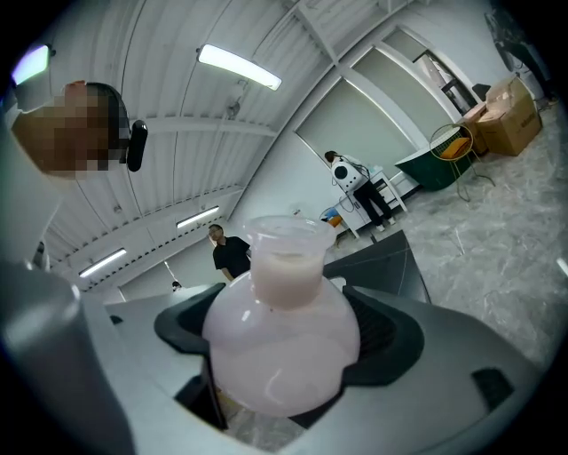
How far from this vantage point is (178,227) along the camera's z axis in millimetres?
2621

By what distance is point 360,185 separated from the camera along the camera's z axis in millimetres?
1704

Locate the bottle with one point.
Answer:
(282, 333)

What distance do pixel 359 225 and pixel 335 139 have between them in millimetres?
1738

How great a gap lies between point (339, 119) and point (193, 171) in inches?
117.67

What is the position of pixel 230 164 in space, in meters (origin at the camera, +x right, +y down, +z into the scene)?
(-1.206, -1.336, 2.802)

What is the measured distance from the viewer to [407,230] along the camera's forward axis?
4.339 feet

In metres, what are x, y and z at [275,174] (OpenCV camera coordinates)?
(-0.196, -1.254, 3.324)

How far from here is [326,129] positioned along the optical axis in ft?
7.638

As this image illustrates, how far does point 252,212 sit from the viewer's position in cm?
432.1

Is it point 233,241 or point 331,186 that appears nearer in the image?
point 233,241

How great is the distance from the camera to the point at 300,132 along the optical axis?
2.621m

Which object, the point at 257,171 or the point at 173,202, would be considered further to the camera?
the point at 257,171

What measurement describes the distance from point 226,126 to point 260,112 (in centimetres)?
80.0

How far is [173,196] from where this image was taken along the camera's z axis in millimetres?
2260

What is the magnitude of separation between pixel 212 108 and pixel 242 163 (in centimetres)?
170.9

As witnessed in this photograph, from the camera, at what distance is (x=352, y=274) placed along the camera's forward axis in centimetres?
35.2

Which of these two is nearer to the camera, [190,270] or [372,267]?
[372,267]
